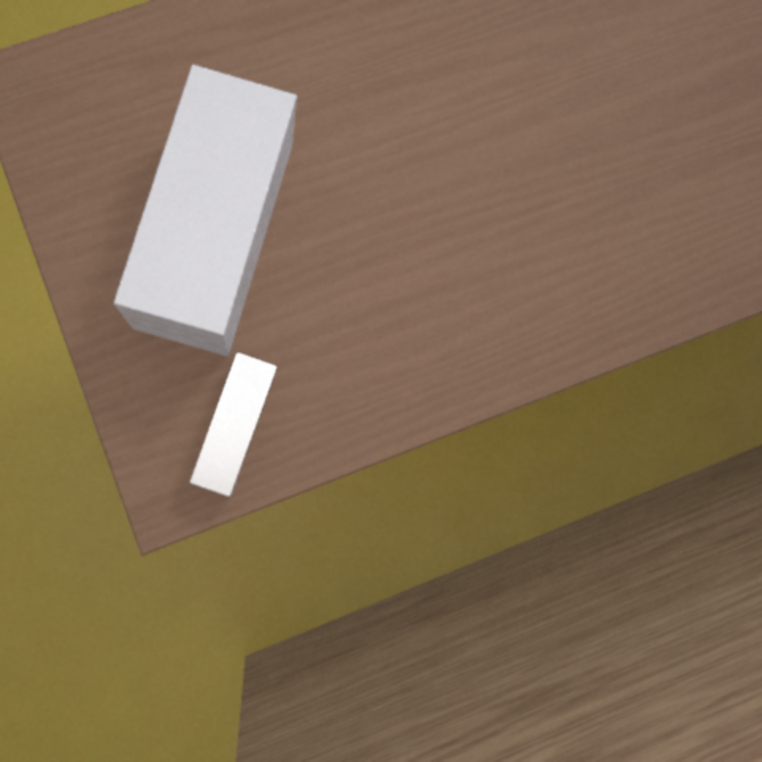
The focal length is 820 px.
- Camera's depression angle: 78°
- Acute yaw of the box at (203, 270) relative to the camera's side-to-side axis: 75°
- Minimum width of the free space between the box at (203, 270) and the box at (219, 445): 0.4 in
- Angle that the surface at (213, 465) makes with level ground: 0°
